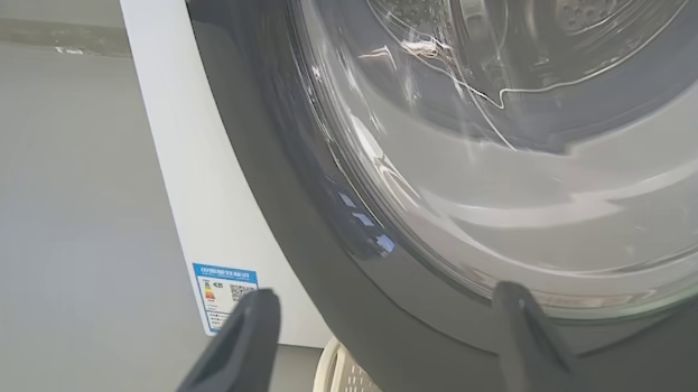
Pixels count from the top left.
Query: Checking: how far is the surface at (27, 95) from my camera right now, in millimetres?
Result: 1143
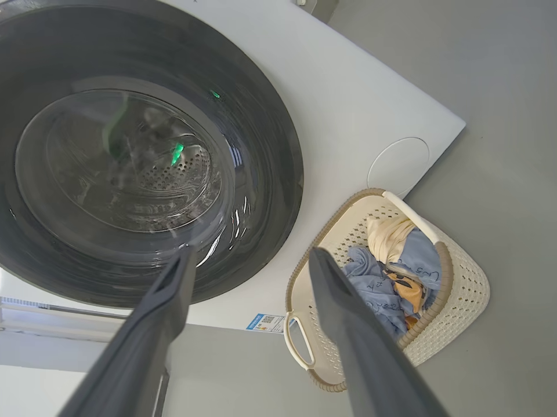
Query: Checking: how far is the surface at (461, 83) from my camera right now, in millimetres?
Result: 524
